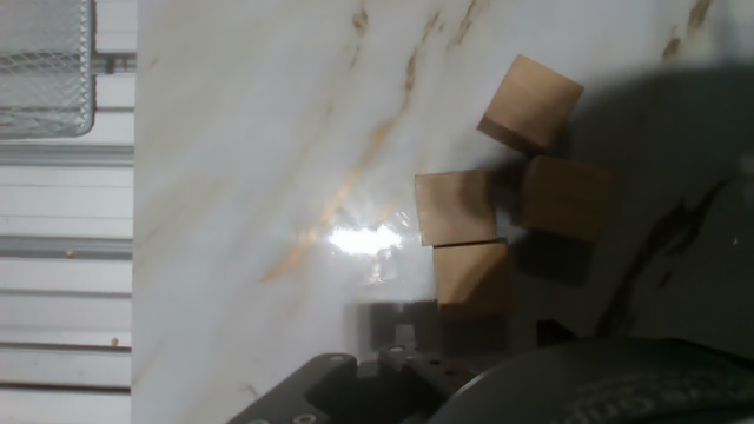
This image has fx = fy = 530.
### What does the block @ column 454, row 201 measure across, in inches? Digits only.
1.2

